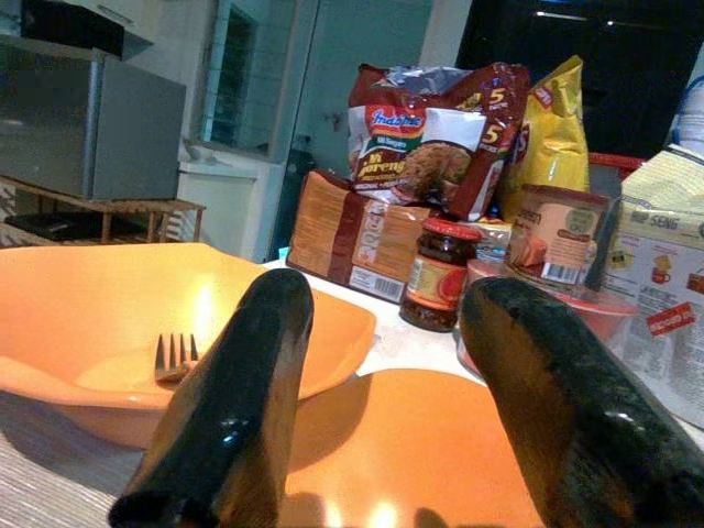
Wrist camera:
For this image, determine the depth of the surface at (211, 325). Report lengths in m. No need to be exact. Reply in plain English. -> The surface at (211, 325) has a depth from the camera of 0.29 m.
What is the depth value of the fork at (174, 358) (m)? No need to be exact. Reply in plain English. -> Seen from the camera, the fork at (174, 358) lies at a depth of 0.26 m.
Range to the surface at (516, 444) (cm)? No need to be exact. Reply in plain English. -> Along the camera's viewing axis, the surface at (516, 444) is 8 cm out.
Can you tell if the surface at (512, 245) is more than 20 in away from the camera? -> no
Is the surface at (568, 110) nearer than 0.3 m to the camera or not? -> no
